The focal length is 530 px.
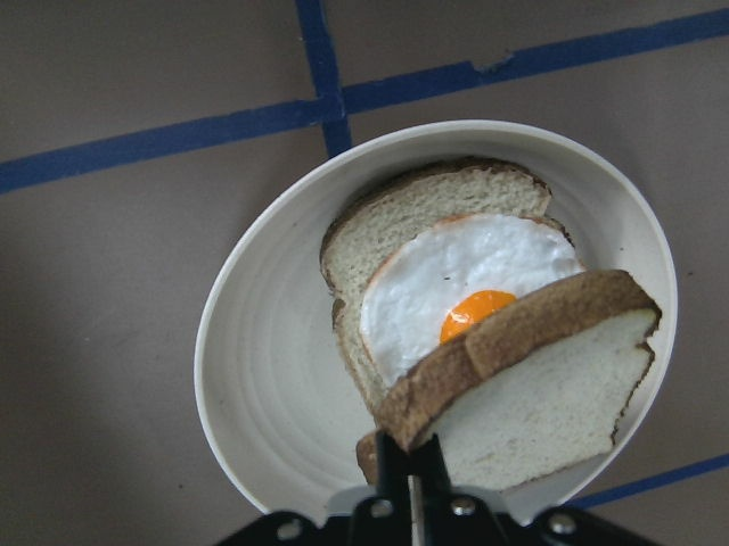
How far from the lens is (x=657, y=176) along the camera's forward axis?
226 mm

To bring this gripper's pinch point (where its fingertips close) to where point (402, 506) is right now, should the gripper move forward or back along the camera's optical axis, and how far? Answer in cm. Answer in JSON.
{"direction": "back", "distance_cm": 4.6}

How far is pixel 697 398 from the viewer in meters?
0.280

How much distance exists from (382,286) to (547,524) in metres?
0.107

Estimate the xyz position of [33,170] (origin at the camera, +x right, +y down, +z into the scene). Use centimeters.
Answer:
(-11.5, -3.6, 18.3)

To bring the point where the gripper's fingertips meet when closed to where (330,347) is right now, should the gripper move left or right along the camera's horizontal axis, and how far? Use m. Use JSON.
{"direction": "left", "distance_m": 0.027}

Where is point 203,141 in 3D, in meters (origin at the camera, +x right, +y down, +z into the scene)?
(-0.058, -0.047, 0.189)

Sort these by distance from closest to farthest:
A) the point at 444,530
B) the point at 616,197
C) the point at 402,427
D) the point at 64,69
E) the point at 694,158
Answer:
the point at 444,530, the point at 402,427, the point at 64,69, the point at 616,197, the point at 694,158

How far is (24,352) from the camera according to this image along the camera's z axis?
206mm

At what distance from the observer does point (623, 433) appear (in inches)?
9.50

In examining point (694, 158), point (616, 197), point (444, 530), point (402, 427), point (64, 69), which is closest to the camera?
point (444, 530)

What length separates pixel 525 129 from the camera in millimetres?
179

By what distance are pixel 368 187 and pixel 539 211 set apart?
6.5 cm

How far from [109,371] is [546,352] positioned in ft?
0.556

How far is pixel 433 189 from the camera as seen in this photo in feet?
0.624

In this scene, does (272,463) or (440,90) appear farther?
(272,463)

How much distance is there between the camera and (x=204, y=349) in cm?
18.9

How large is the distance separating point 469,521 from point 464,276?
0.104 meters

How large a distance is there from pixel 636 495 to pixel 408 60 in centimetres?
26.9

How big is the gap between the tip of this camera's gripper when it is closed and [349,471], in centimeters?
9.5

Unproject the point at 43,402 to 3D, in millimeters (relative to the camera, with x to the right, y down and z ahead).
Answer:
(-132, 53, 216)

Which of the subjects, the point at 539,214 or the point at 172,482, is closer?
the point at 539,214

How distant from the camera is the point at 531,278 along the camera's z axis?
202 mm

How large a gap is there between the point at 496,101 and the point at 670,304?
110 mm

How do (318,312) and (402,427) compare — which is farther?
(318,312)

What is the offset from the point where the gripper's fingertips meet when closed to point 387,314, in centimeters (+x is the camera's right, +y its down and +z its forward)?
(-0.4, -4.2, 3.9)

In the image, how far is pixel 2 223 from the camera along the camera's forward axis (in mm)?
187
